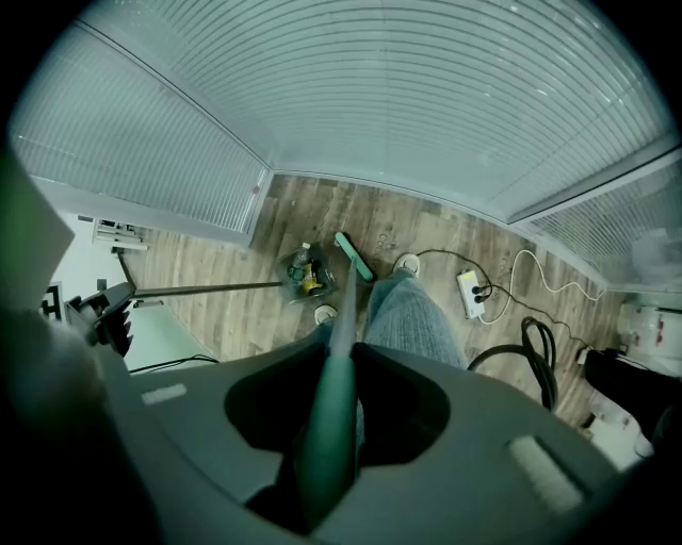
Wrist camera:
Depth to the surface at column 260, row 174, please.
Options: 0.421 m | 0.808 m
0.808 m
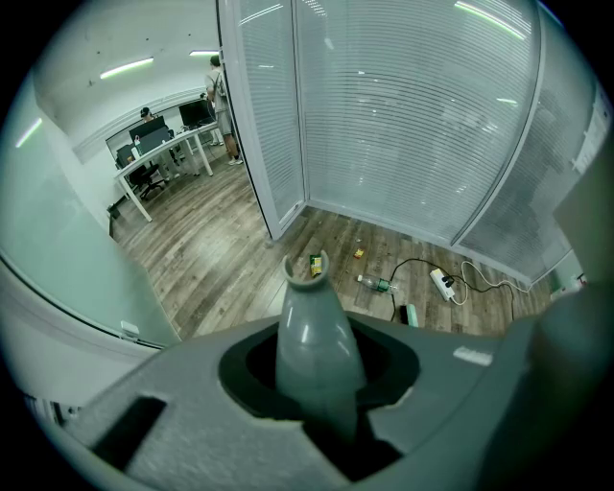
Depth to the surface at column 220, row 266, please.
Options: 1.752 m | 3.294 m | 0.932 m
0.932 m
